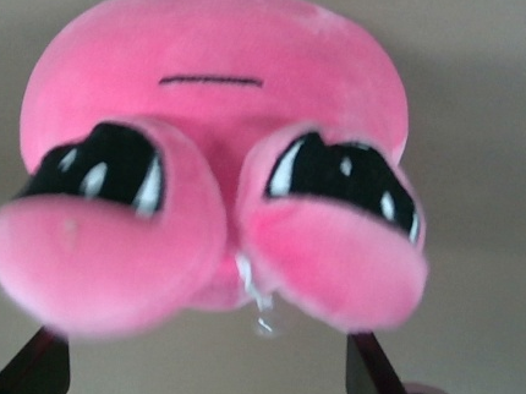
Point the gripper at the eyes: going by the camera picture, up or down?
up
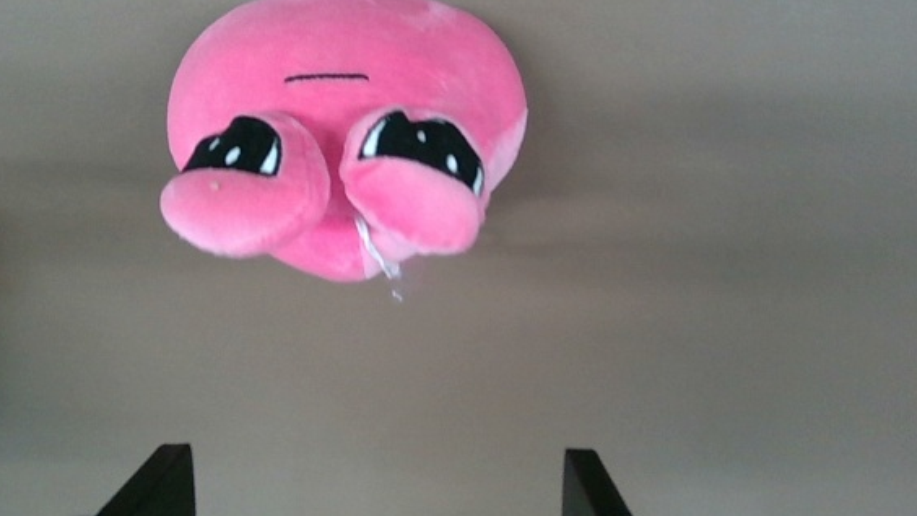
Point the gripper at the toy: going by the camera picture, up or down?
up
